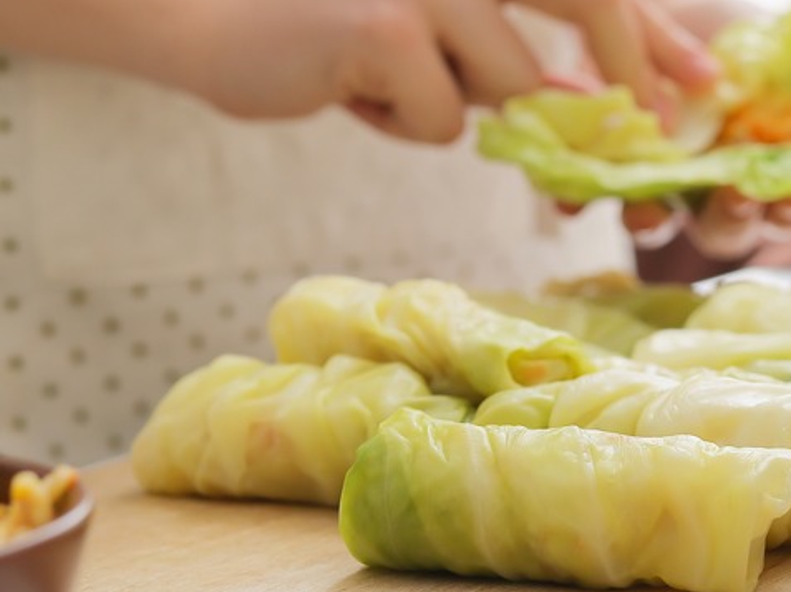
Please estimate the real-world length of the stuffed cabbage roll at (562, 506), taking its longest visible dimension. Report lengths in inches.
approx. 4.1 in
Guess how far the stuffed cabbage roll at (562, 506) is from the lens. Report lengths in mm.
approx. 572 mm
